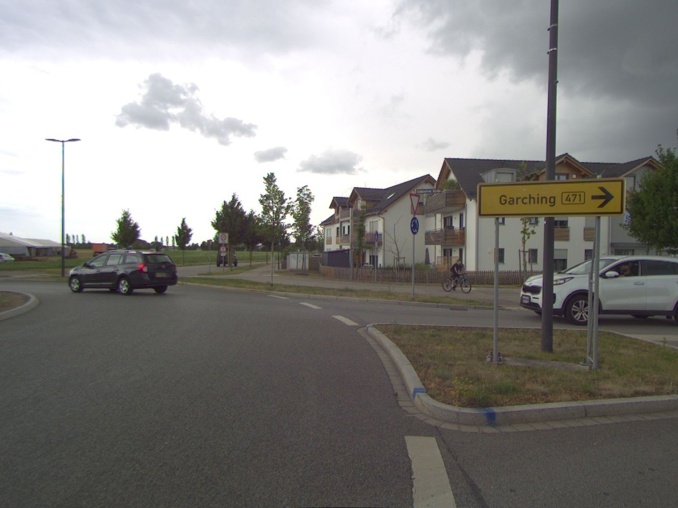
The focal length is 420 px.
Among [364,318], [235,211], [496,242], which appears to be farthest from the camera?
[235,211]

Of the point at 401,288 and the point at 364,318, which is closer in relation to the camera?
the point at 364,318

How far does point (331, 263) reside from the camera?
122 feet

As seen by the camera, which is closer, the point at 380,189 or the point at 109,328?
the point at 109,328

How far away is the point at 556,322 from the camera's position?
9.48 m

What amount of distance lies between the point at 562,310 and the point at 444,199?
24752mm

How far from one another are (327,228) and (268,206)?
140ft

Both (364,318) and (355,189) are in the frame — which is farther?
(355,189)

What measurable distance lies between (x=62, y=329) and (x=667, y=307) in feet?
42.4

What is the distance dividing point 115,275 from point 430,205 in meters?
28.1

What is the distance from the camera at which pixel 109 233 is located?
43.4m

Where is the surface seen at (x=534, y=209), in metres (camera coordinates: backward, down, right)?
(-5.46, -0.56, 2.59)

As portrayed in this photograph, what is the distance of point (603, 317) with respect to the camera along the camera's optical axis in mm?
10569

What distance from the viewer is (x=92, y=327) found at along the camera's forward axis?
302 inches

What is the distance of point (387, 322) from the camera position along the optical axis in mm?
8305

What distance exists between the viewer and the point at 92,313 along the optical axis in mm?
9257

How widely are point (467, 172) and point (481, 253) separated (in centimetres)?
688

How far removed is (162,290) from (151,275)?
4.99 feet

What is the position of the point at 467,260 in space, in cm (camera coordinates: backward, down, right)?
(-3301, 46, 1024)

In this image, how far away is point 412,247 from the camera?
4481cm

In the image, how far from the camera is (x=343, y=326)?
8.36m

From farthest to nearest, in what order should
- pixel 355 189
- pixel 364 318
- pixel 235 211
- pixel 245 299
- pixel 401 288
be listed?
pixel 355 189 > pixel 235 211 > pixel 401 288 > pixel 245 299 > pixel 364 318

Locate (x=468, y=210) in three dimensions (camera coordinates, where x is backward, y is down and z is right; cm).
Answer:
(-572, -57, 179)
